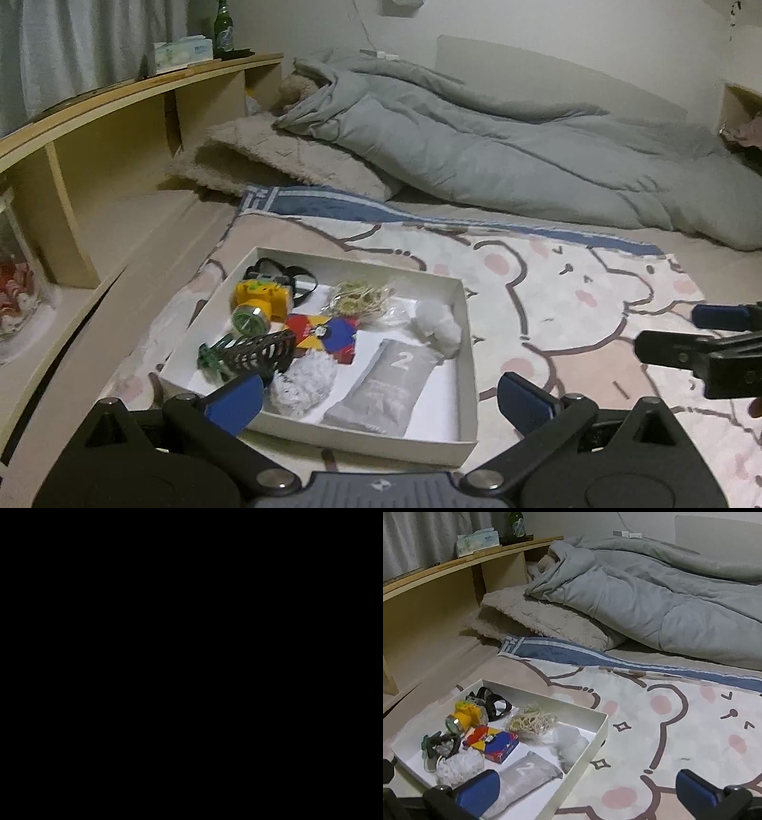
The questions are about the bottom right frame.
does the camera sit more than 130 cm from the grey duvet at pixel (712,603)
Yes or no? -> No
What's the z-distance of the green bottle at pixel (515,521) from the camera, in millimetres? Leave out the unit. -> 1232
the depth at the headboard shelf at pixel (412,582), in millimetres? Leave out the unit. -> 644
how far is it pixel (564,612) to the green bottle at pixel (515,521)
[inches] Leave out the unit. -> 30.9
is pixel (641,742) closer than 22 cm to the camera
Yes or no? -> No
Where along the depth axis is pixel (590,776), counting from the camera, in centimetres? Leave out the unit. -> 40.0
